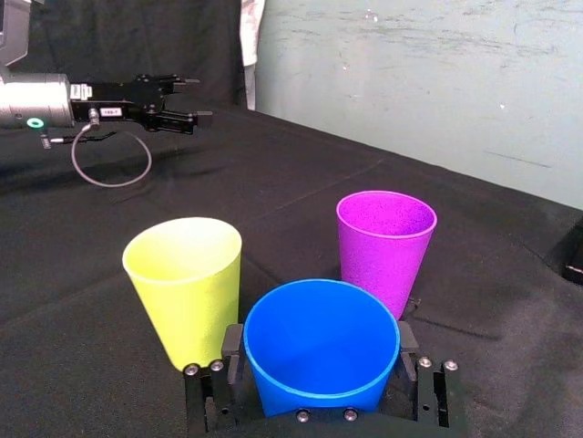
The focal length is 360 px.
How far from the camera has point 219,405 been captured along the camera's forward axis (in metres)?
0.140

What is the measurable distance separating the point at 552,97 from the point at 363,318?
63.9 centimetres

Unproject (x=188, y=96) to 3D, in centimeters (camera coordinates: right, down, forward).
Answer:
(-26.9, -32.3, 89.9)

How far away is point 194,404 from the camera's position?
14.1 cm

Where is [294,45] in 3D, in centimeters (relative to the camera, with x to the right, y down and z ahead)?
(-0.1, -51.1, 101.6)

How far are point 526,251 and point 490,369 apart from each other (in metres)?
0.160

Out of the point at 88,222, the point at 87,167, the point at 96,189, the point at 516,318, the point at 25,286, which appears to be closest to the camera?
the point at 516,318

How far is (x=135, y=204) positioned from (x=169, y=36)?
22.48 inches

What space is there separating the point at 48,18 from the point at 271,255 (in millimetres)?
697

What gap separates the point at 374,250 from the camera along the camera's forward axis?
0.214m

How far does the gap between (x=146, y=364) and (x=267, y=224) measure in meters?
0.188

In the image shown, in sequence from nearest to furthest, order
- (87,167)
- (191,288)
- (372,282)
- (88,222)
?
1. (191,288)
2. (372,282)
3. (88,222)
4. (87,167)

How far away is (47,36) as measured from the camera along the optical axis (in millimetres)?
678

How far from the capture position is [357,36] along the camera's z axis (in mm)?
849

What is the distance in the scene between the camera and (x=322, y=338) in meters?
0.185

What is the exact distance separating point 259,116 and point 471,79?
0.426 m

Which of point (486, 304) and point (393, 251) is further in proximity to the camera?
point (486, 304)

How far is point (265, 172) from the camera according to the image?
19.57 inches

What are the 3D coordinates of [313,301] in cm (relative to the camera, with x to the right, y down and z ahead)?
(0.9, 3.8, 17.9)

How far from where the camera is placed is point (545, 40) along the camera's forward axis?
0.582 metres

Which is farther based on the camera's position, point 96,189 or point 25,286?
point 96,189

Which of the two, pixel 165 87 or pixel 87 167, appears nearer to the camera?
pixel 165 87

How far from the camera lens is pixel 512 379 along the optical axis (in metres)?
0.218
